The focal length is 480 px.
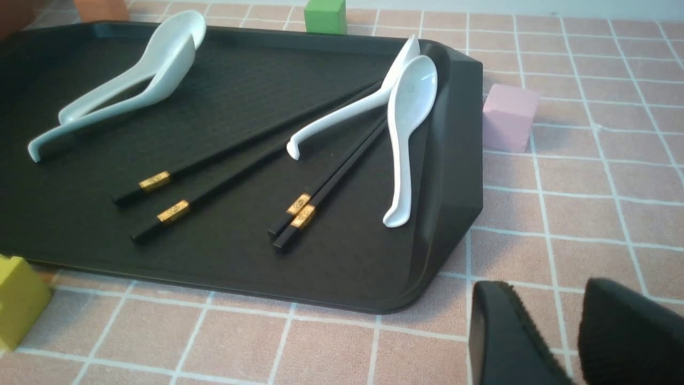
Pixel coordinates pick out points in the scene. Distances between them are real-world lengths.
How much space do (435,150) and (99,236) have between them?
23.3cm

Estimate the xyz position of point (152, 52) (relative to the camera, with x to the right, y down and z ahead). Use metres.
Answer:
(-0.184, -0.137, 0.449)

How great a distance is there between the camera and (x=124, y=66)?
0.480m

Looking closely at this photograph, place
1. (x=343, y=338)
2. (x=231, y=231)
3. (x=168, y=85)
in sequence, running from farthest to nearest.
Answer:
(x=168, y=85), (x=231, y=231), (x=343, y=338)

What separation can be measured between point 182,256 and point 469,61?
0.266 metres

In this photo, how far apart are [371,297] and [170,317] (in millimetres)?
117

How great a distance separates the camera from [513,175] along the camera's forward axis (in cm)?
35.1

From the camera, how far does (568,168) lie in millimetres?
354

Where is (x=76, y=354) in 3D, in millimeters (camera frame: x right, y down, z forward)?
(-152, 85, 268)

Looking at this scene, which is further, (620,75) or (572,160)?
(620,75)

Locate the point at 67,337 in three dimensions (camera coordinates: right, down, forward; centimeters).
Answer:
(-16.2, 7.7, 27.7)

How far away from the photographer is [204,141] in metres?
0.390

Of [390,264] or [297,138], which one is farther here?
[297,138]

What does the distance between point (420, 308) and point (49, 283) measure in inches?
9.03

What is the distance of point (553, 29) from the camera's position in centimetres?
51.1

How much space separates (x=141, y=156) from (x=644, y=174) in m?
0.376

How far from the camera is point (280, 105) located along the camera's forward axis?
418 millimetres

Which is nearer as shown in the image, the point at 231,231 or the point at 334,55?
the point at 231,231

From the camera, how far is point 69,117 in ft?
1.280

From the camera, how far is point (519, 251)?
0.300m

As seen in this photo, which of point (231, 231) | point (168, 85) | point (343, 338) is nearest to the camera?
point (343, 338)

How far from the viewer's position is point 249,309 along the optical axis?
28.0 centimetres

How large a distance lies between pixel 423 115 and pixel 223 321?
0.720 ft
